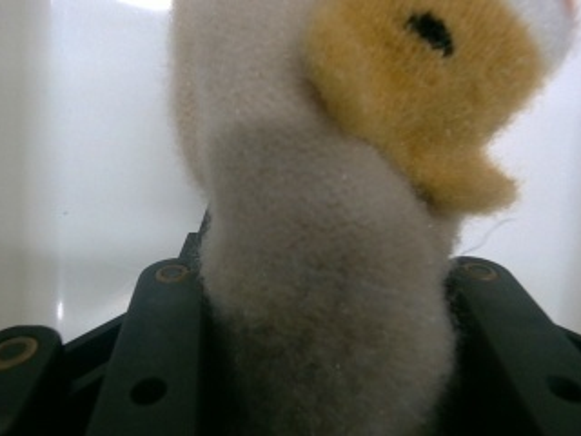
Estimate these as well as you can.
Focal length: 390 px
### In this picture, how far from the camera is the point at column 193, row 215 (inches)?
4.6 inches

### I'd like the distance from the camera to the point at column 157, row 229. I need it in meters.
0.117 meters

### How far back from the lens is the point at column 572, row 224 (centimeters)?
13.9 centimeters

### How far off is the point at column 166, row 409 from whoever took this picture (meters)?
0.050 meters

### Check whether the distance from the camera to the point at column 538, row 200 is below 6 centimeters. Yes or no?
No

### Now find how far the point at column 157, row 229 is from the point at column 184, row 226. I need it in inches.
0.3 inches

